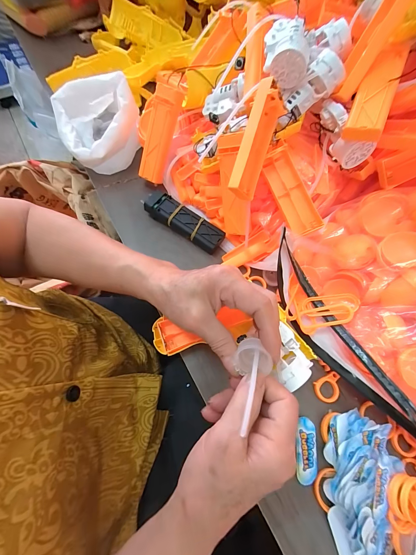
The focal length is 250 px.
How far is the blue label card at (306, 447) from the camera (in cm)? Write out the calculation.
Edge pixels: (306, 417), (306, 486)
Real size ≈ 6.7 cm
Size in the image = 486 - 417 = 69 px
Depth = focal length · real size / size in the image = 250 · 6.7 / 69 = 24.3 cm
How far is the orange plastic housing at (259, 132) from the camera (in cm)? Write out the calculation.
Edge pixels: (272, 78), (236, 195)
Real size ≈ 12.4 cm
Size in the image = √((272 - 236)² + (195 - 78)²) = 122 px
Depth = focal length · real size / size in the image = 250 · 12.4 / 122 = 25.4 cm
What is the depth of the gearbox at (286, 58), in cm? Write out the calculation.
Edge pixels: (288, 18), (285, 90)
Real size ≈ 7.4 cm
Size in the image = √((288 - 285)² + (90 - 18)²) = 72 px
Depth = focal length · real size / size in the image = 250 · 7.4 / 72 = 25.7 cm
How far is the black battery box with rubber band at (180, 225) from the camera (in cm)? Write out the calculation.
Edge pixels: (147, 197), (219, 246)
Real size ≈ 11.2 cm
Size in the image = √((219 - 147)² + (246 - 197)²) = 87 px
Depth = focal length · real size / size in the image = 250 · 11.2 / 87 = 32.2 cm
